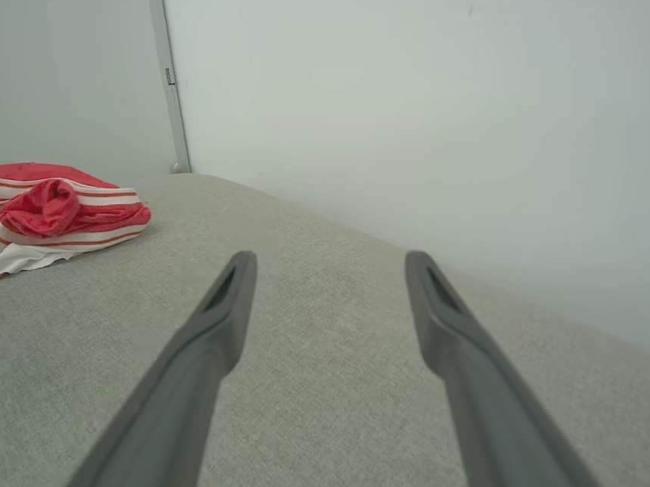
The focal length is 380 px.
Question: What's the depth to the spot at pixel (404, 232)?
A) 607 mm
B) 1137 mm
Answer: A)

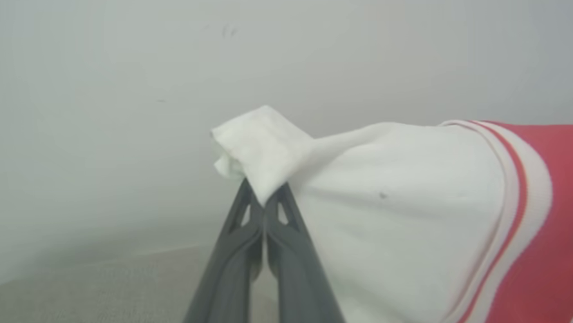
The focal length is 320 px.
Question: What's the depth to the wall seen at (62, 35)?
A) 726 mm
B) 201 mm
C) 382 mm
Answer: C)

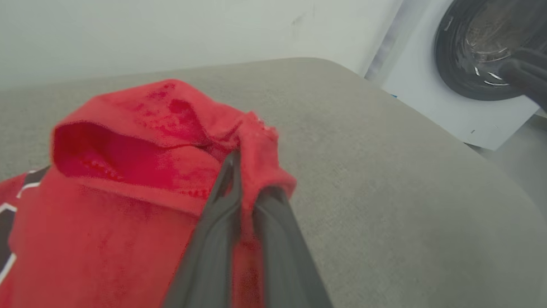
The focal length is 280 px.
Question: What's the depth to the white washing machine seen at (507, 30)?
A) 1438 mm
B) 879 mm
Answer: B)

